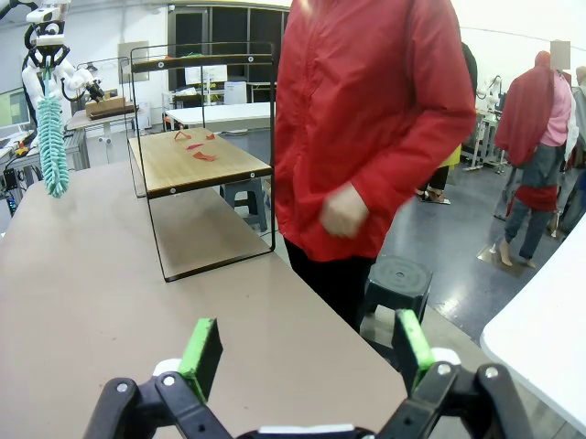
I'd like to know which is nearer the camera: the spot at x=492, y=127 or the spot at x=252, y=11.

spot at x=492, y=127

What's the z-distance of the spot at x=247, y=235 from the camera? [centimeters]

66.6

The spot at x=68, y=213 is how far from the camera? [centimeters]

72.7

From this vantage point, how far off is the spot at x=374, y=113? [centimeters]

52.5

How distant is the spot at x=247, y=235 from the spot at x=252, y=11? [centimeters]

743.5

